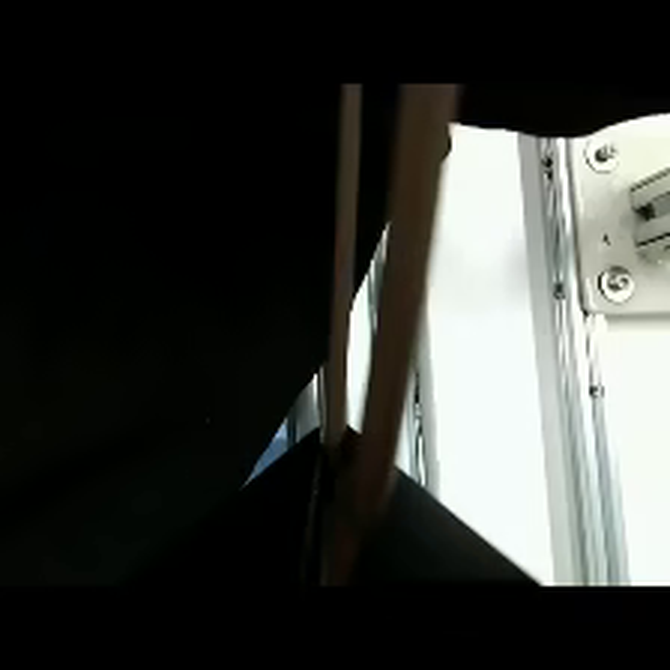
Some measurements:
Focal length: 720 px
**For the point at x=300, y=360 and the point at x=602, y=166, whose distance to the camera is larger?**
point at x=602, y=166

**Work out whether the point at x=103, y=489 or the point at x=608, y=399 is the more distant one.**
point at x=608, y=399

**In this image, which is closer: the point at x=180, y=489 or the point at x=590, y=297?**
point at x=180, y=489

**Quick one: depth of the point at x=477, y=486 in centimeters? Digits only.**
35.7

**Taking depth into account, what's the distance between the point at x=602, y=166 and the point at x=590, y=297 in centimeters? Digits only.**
7.2

